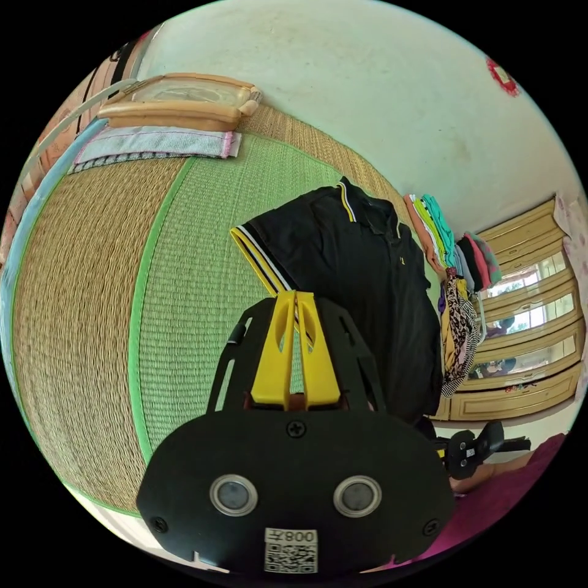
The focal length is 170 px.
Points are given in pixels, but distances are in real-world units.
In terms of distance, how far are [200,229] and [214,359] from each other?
15.7 cm

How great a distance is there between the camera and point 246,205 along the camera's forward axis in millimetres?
228

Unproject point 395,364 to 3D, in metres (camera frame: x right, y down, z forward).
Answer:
(0.227, 0.146, 0.336)

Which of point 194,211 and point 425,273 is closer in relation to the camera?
point 194,211

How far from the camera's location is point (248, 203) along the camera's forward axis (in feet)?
0.756

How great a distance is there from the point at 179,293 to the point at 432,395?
2.435 feet

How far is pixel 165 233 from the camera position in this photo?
0.527 ft

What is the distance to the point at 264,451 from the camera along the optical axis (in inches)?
1.58

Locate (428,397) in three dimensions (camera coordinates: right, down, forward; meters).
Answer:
(0.436, 0.323, 0.409)

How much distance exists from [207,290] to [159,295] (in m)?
0.055

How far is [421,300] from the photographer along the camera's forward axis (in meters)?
0.480

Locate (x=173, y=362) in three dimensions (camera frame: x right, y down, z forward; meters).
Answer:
(-0.125, 0.064, 0.141)

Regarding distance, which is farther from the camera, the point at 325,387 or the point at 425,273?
the point at 425,273

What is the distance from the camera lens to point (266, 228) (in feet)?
0.721

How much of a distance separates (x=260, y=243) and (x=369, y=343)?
253 millimetres

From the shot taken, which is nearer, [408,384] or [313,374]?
[313,374]

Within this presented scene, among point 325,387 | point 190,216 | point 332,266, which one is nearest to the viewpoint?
point 325,387

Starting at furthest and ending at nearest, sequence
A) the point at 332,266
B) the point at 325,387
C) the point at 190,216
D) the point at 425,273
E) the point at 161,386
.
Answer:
the point at 425,273 → the point at 332,266 → the point at 190,216 → the point at 161,386 → the point at 325,387

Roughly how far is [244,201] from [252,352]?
0.236 metres

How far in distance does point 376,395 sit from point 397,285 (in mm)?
416

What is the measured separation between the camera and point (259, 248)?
0.208 metres

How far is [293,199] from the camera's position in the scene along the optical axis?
0.272 metres

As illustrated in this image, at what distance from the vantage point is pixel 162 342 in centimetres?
14.0
